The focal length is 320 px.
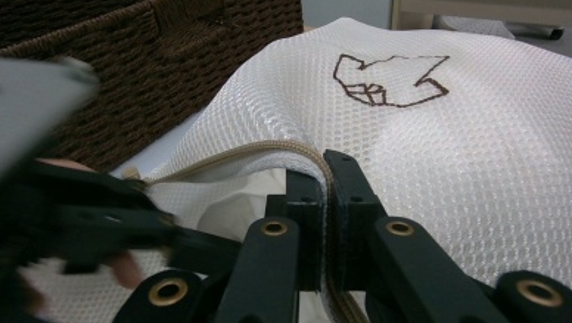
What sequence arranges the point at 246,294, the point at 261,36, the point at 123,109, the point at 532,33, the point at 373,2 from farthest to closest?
the point at 532,33 > the point at 373,2 > the point at 261,36 > the point at 123,109 > the point at 246,294

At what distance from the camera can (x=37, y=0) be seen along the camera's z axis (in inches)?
16.20

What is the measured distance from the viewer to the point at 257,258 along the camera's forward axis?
0.199 ft

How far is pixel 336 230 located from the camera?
0.082m

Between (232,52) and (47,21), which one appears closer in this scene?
(232,52)

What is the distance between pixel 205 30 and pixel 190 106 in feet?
0.263

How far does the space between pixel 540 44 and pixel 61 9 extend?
1.884 metres

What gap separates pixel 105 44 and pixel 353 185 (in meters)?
0.256

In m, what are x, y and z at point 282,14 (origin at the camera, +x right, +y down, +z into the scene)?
(-0.005, -0.186, 0.401)

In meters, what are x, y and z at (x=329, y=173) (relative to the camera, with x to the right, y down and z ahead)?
(0.013, 0.003, 0.093)

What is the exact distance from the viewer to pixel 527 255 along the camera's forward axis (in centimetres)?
10.0

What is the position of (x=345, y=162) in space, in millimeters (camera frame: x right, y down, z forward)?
(18, 0, 96)

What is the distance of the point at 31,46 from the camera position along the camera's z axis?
22.0cm

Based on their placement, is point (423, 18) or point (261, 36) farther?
point (423, 18)

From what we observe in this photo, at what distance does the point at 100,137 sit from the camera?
27.6cm

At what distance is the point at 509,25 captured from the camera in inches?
61.99

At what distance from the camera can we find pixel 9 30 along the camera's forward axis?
0.399 meters

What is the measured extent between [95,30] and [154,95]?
72 mm

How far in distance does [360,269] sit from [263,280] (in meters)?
0.033

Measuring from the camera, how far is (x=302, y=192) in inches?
3.31

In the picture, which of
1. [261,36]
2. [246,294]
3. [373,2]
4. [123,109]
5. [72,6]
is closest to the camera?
[246,294]

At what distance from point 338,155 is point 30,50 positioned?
23.7 centimetres
